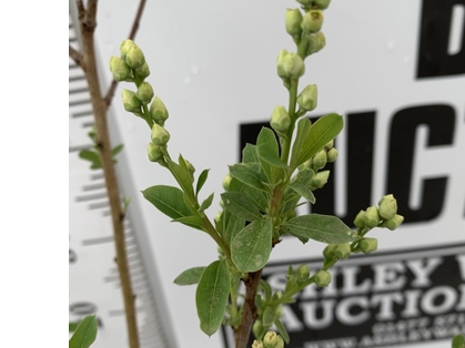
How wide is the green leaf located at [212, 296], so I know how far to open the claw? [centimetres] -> ~1.3 cm
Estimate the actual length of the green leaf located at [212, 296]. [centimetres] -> ~3.2 cm
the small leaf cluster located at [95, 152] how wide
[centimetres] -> ~2.5 cm
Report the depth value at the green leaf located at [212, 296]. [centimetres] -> ~32.5 cm
